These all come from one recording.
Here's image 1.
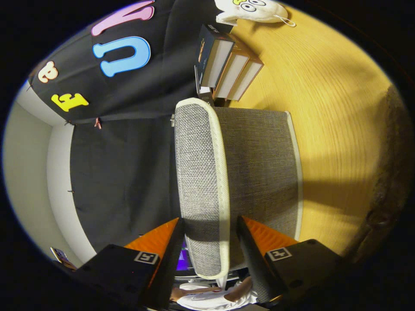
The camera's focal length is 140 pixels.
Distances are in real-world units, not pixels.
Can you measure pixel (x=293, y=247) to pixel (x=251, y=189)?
10.3 cm

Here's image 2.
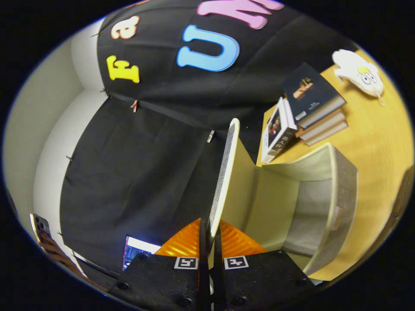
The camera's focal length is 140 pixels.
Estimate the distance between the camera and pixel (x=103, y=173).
85.6 cm

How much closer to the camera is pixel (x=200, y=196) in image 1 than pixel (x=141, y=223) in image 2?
70.2 cm

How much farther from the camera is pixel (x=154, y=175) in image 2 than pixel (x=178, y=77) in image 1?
24.1 cm

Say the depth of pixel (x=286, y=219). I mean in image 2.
29.1 cm

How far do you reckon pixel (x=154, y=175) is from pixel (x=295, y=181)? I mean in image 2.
85.7 cm

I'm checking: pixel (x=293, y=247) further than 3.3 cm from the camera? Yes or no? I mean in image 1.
yes

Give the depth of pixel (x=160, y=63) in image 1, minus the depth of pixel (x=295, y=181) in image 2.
24.0 cm

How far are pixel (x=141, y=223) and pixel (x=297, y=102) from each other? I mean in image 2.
115.2 cm

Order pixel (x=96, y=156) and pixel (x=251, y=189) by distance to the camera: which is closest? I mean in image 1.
pixel (x=251, y=189)

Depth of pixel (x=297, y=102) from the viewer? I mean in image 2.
33.3 cm

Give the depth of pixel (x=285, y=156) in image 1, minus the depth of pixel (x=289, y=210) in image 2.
-11.7 cm

